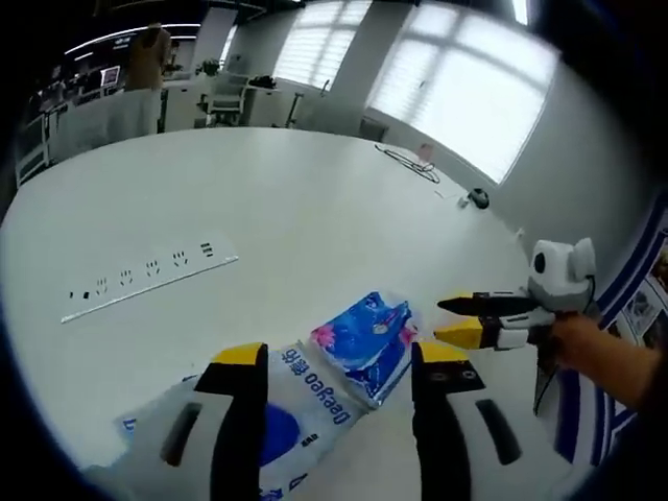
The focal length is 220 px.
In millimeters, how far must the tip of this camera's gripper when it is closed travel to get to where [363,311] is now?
160

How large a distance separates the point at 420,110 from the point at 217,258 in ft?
7.655

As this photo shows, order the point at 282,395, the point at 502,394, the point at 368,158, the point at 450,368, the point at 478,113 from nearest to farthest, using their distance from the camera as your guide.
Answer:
the point at 450,368 → the point at 282,395 → the point at 502,394 → the point at 368,158 → the point at 478,113

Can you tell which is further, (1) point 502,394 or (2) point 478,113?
(2) point 478,113

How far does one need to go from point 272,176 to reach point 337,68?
9.462 ft

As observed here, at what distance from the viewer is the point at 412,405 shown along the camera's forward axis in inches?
7.93

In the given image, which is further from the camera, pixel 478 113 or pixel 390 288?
pixel 478 113

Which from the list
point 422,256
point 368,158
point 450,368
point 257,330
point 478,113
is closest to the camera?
point 450,368

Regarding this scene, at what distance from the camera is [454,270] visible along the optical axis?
1.510 feet

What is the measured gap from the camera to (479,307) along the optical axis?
8.95 inches

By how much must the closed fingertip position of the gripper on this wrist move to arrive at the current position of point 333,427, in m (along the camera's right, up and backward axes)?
(-0.003, -0.113, -0.027)

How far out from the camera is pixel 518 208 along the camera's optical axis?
1.470m

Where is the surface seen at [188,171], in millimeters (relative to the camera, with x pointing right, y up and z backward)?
(-326, 164, -369)

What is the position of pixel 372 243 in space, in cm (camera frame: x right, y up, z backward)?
(6.0, 0.8, -41.1)

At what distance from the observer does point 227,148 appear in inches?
19.82

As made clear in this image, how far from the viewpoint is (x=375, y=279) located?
344 mm

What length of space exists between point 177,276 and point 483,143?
2238 millimetres

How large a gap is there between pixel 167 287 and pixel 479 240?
0.881 metres

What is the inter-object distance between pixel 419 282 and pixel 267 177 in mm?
382

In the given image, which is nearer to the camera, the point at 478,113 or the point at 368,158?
the point at 368,158

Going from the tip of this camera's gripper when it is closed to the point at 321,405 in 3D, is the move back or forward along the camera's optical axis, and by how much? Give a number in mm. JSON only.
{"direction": "forward", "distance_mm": 39}

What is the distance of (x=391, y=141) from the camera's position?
2.118 metres

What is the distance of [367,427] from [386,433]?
2.4 cm

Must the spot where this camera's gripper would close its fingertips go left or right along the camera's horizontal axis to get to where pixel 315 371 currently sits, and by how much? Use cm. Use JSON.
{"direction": "left", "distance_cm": 2.0}

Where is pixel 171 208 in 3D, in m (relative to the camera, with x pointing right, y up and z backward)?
(-0.280, 0.067, -0.283)

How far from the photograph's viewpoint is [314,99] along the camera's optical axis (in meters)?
1.295

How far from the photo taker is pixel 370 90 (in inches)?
80.31
